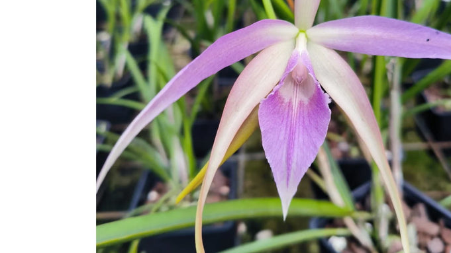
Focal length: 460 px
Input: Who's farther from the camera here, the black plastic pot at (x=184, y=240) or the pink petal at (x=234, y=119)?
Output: black plastic pot
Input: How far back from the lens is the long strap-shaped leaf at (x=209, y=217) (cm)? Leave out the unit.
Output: 21.3
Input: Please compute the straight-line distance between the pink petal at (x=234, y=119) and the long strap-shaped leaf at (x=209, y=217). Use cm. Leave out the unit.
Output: 6.5
